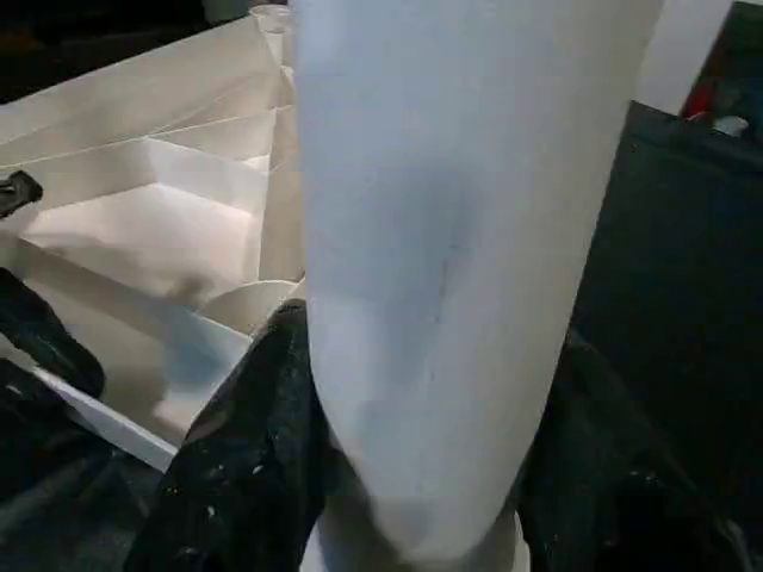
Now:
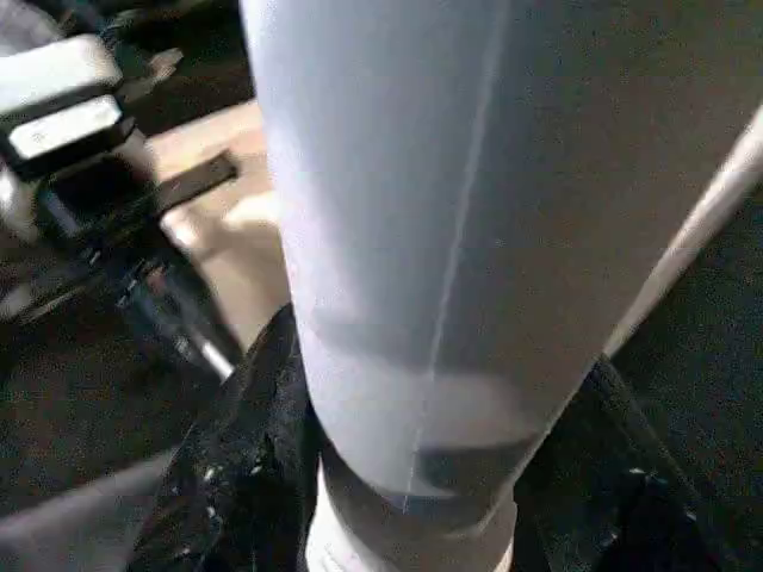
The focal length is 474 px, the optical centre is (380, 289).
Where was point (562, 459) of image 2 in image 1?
on the gripper
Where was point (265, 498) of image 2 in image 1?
on the gripper
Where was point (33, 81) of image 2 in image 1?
out of view
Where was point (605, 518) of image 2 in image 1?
on the gripper
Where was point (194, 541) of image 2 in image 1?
on the gripper
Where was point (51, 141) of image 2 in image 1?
out of view
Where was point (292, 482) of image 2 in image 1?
on the gripper
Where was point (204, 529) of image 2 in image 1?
on the gripper
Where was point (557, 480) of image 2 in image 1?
on the gripper
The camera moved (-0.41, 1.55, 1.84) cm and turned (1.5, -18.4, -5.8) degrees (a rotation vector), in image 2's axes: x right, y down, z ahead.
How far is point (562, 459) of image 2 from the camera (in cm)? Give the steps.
Same point in image 1: it moves with the camera, so can't triangulate
Estimated depth ≈ 7.5 cm
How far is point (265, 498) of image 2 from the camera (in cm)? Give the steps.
Same point in image 1: it moves with the camera, so can't triangulate
Estimated depth ≈ 6.2 cm
